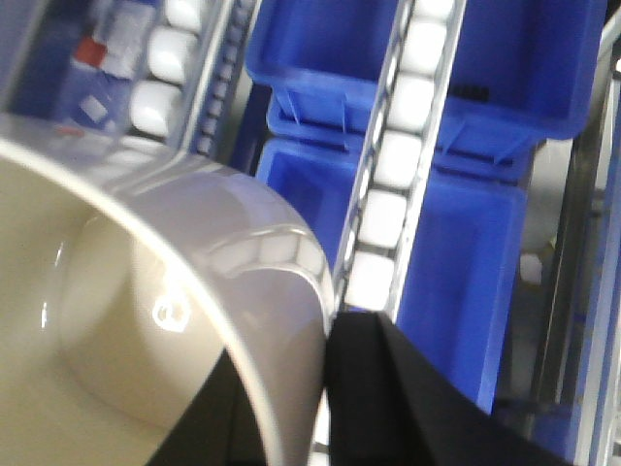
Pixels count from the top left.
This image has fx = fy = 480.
What's the camera's distance to the spot at (196, 204)?
A. 9.2 cm
B. 17.1 cm
A. 9.2 cm

Verify: the spot at (179, 96) has smaller depth from the camera than the spot at (246, 392).
A. Yes
B. No
B. No

Quick one: depth of the spot at (253, 416)?
A. 17.4 cm
B. 3.7 cm
C. 8.0 cm
C. 8.0 cm

I'd like the distance from the camera to the spot at (225, 224).
A. 9.3 cm
B. 16.0 cm
A. 9.3 cm

Depth estimate for the spot at (507, 174), please.
A. 96.0 cm
B. 60.7 cm
B. 60.7 cm

